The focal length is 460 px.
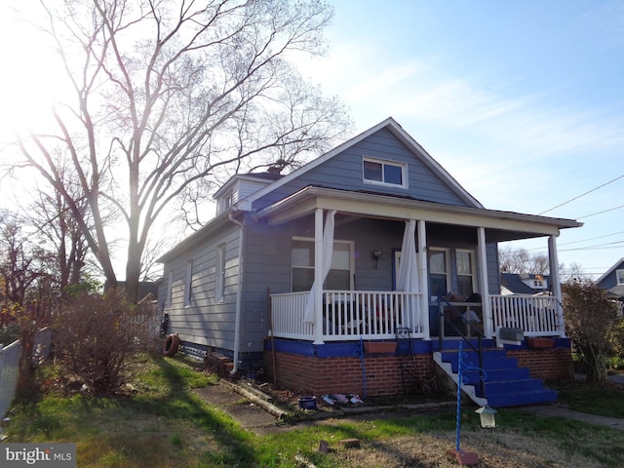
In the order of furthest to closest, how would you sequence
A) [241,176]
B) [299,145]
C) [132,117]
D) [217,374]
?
1. [299,145]
2. [132,117]
3. [241,176]
4. [217,374]

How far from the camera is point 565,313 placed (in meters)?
10.3

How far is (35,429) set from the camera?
5723 millimetres

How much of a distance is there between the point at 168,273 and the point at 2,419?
42.7ft

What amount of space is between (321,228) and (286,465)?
14.3 ft

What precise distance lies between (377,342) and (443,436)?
2.75 metres

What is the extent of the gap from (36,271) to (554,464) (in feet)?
47.9

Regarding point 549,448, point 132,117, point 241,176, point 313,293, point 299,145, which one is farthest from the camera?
point 299,145

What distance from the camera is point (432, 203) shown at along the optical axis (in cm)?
895

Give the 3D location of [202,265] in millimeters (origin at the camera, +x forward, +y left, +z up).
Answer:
(13961, 3347, -967)

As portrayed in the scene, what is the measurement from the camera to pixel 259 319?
1009 centimetres

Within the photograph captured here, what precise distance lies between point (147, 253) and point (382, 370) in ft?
114

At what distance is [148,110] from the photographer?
763 inches

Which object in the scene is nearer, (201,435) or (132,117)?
(201,435)

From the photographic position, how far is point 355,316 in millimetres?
9102

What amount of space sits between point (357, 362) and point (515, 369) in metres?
2.97

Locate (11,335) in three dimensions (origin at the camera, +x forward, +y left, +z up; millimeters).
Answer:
(10375, 6822, -2311)

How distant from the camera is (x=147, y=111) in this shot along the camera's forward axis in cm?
1933

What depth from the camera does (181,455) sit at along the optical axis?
4.81 meters

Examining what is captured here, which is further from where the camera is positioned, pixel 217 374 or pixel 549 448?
pixel 217 374

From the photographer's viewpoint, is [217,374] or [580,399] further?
[217,374]

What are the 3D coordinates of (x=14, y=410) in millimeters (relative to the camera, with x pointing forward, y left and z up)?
(6898, 4492, -2669)

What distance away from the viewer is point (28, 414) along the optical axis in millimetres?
6559
